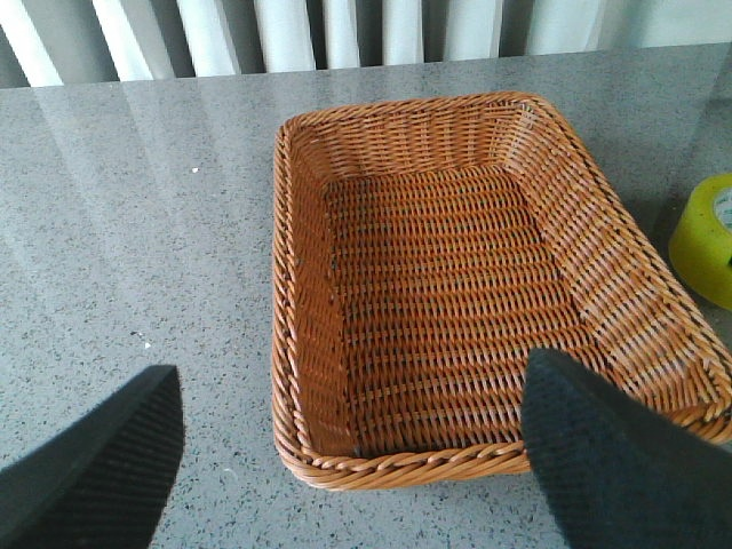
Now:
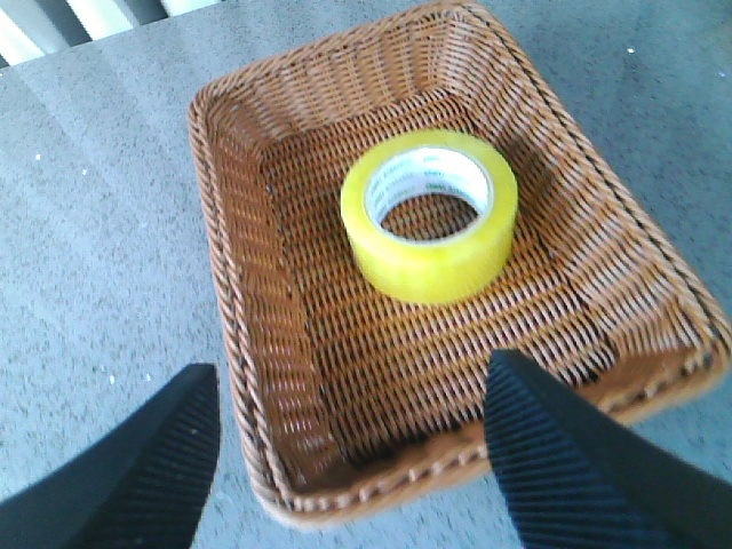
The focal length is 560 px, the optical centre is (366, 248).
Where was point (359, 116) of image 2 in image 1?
[421, 173]
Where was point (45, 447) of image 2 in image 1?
[69, 391]
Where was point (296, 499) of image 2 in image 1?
[315, 458]
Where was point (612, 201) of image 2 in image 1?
[648, 269]
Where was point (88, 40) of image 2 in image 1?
[193, 76]
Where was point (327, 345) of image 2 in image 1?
[357, 353]
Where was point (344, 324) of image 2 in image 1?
[377, 337]
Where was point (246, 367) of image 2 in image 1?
[289, 338]
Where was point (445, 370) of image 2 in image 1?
[468, 396]
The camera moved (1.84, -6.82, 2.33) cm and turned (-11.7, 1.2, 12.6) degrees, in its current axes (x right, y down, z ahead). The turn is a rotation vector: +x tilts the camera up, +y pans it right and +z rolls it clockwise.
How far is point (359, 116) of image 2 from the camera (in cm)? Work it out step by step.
In image 1: (421, 173)
Lens distortion: small
Without the rotation = (421, 173) rotated by (11.7, -1.2, -12.6) degrees = (380, 43)
Shift in y = 43 − 116 = -73 px
Pixels from centre = 43 − 248 = -205 px
Depth = (focal length × move down − pixels from centre × move ahead) / shift = (560 × (-6.82) − (-205) × 2.33) / (-73) = (-3819.2 − (-477.65)) / (-73) = -3341.55 / (-73) = 45.8 cm
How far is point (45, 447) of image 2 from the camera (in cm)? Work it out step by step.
In image 1: (69, 391)
Lens distortion: small
Without the rotation = (69, 391) rotated by (11.7, -1.2, -12.6) degrees = (92, 335)
Shift in y = 335 − 447 = -112 px
Pixels from centre = 335 − 248 = 87 px
Depth = (focal length × move down − pixels from centre × move ahead) / shift = (560 × (-6.82) − 87 × 2.33) / (-112) = (-3819.2 − 202.71) / (-112) = -4021.91 / (-112) = 35.9 cm
